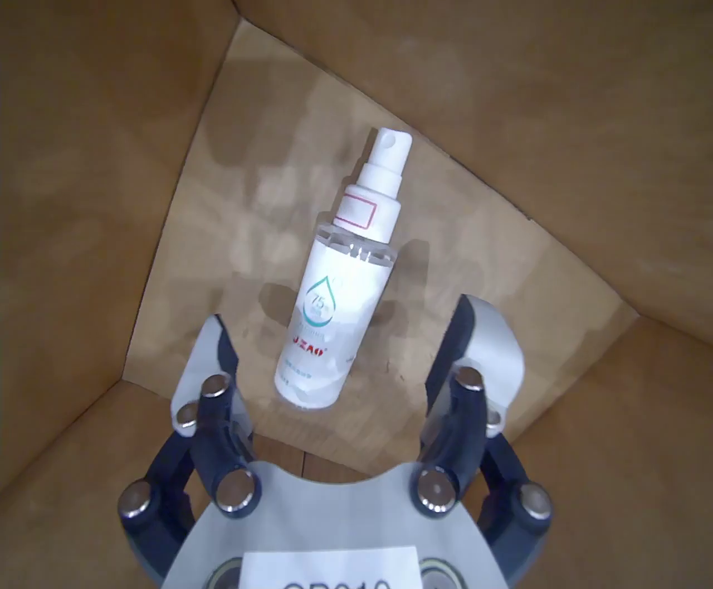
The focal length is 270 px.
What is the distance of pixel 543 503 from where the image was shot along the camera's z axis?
65mm

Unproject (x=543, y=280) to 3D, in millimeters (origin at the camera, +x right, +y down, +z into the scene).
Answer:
(142, -13, 186)

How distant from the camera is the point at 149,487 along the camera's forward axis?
0.069 metres

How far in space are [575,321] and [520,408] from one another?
0.084 meters

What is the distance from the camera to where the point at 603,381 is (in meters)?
0.192

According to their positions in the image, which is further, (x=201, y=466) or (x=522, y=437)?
(x=522, y=437)

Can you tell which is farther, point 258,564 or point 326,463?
point 326,463

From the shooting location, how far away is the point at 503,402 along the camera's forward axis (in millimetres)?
81

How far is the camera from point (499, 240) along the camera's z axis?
17.8cm

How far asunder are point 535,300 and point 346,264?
14.8 cm

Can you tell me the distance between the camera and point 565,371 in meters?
0.208

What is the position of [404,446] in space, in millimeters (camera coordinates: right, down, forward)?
(51, 130, 236)

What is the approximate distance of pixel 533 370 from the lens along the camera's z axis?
0.210 meters

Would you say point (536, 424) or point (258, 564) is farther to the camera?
point (536, 424)

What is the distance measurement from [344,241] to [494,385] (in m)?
0.097

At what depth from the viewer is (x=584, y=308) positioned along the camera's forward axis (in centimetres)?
19.1

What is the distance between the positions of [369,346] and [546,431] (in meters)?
0.164
